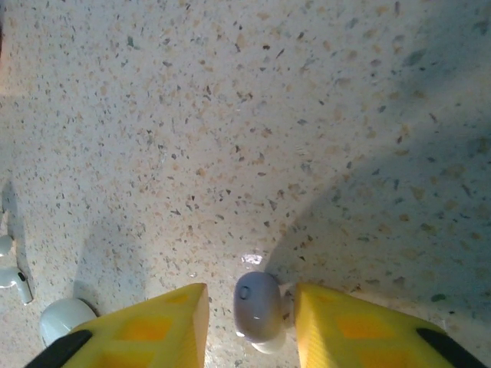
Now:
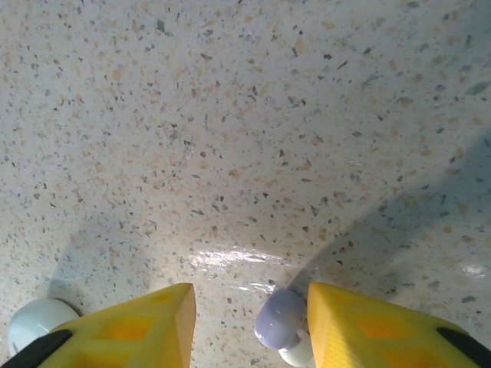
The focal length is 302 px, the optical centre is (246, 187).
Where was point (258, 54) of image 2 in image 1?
[208, 55]
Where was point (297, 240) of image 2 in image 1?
[260, 236]
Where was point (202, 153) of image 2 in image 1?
[173, 155]
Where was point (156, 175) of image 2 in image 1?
[141, 180]
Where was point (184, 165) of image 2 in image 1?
[160, 168]
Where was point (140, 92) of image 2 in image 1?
[121, 104]
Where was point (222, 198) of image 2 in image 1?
[193, 197]
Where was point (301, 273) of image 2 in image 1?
[268, 270]
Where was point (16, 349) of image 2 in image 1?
[45, 345]
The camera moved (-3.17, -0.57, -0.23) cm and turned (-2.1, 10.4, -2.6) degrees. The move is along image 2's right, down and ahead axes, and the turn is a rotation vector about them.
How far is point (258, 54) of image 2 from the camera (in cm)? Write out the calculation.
Same point in image 1: (208, 55)
Lens distortion: small
Without the rotation = (208, 55) rotated by (2.1, -10.4, 2.6) degrees = (156, 33)
Parallax in x = 156 - 258 = -102 px
Pixels from centre = 156 - 246 = -90 px
Depth = (focal length * move right - pixels from centre * move ahead) / parallax = (302 * (-3.17) - (-90) * (-0.23)) / (-102) = (-957.34 - 20.7) / (-102) = -978.04 / (-102) = 9.6 cm
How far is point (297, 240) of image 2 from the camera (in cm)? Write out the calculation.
Same point in image 1: (260, 236)
Lens distortion: small
Without the rotation = (260, 236) rotated by (2.1, -10.4, 2.6) degrees = (203, 224)
Parallax in x = 203 - 297 = -94 px
Pixels from centre = 203 - 246 = -43 px
Depth = (focal length * move right - pixels from centre * move ahead) / parallax = (302 * (-3.17) - (-43) * (-0.23)) / (-94) = (-957.34 - 9.89) / (-94) = -967.23 / (-94) = 10.3 cm
